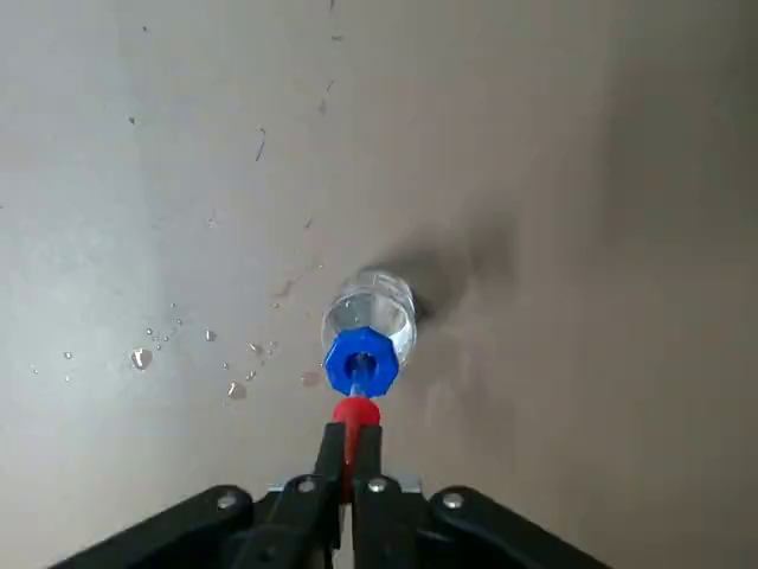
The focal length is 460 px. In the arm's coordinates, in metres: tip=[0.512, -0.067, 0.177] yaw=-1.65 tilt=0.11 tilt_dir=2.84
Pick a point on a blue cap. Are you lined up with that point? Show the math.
Blue cap: at (358, 362)
Going straight down, the gripper lands at: (367, 364)
Error right in the picture ≈ -0.004 m
Error up in the picture ≈ 0.000 m
Picture right, in the arm's axes = (cos(yaw), sin(yaw)) = (cos(-1.65), sin(-1.65)) = (-0.079, -0.997)
Picture up, in the arm's axes = (-sin(yaw), cos(yaw)) = (0.997, -0.079)
Move = error right × picture right + error up × picture up = -0.004 × (-0.079, -0.997) + 0.000 × (0.997, -0.079) = (0.000, 0.004) m
Goal = tip + move = (0.512, -0.067) + (0.000, 0.004) = (0.512, -0.063) m
Distance to move = √(0.000² + 0.004²) = 0.004 m
Lined up (within 0.02 m)? 0.004 < 0.02, so yes
